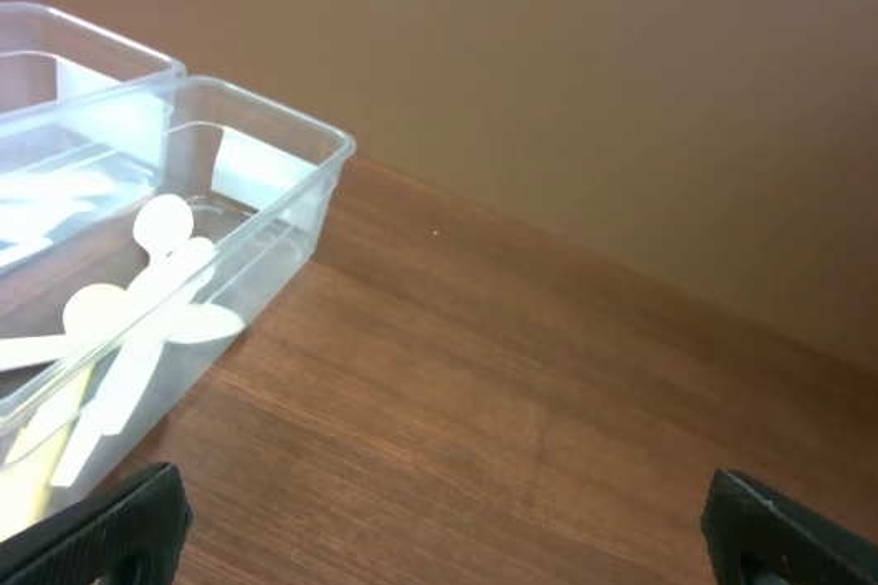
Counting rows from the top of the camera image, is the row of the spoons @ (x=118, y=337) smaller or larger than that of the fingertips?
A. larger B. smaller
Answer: B. smaller
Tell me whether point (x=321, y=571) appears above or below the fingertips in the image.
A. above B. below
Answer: B. below
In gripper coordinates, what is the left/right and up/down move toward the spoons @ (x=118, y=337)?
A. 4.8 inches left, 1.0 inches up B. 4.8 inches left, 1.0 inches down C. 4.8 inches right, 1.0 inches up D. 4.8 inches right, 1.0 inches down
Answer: B. 4.8 inches left, 1.0 inches down
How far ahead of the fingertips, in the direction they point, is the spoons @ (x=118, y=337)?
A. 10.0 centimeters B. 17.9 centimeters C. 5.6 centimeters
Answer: A. 10.0 centimeters
